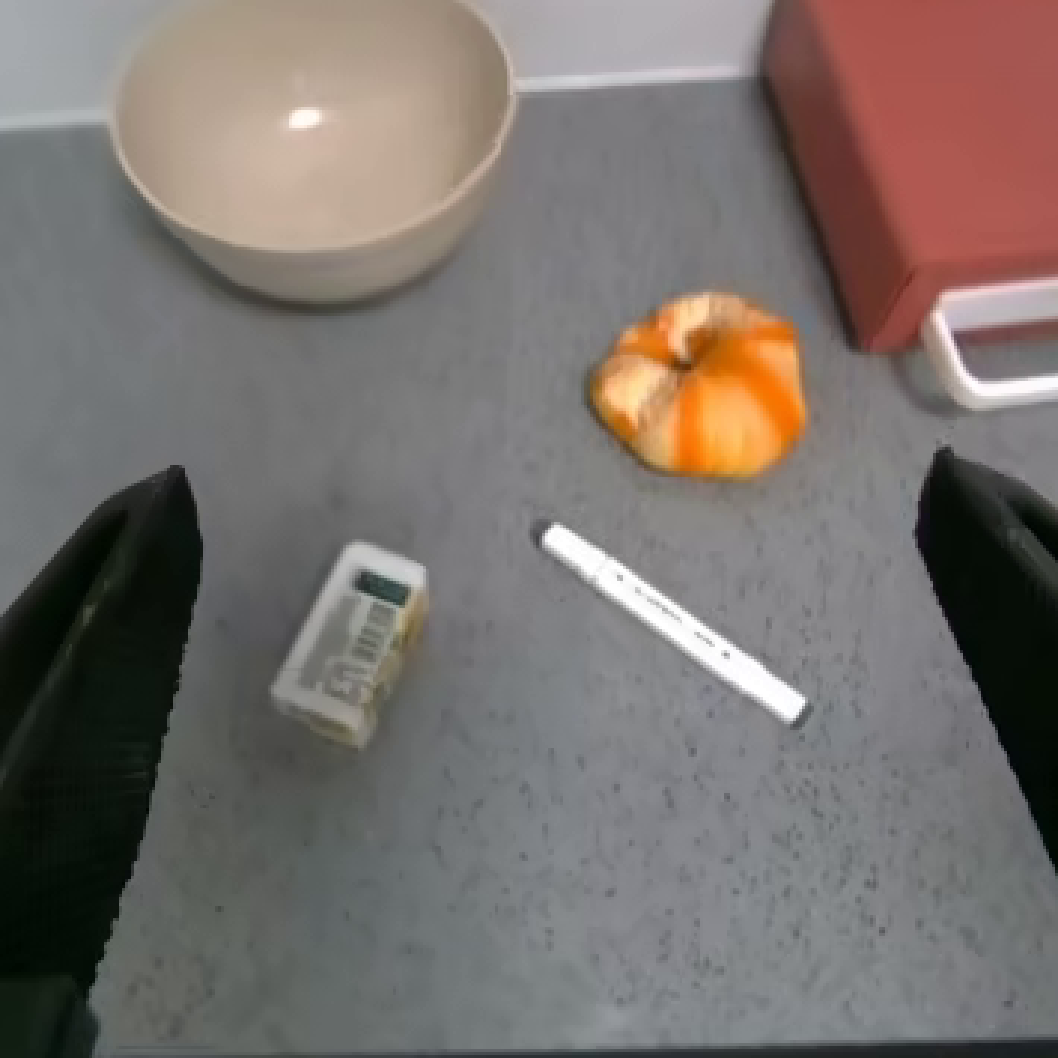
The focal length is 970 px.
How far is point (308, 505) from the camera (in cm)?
48.5
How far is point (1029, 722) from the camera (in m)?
0.10
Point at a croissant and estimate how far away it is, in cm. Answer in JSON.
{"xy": [695, 377], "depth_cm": 46.5}
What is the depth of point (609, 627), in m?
0.46
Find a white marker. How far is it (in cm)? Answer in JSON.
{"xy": [743, 672], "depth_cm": 43.7}
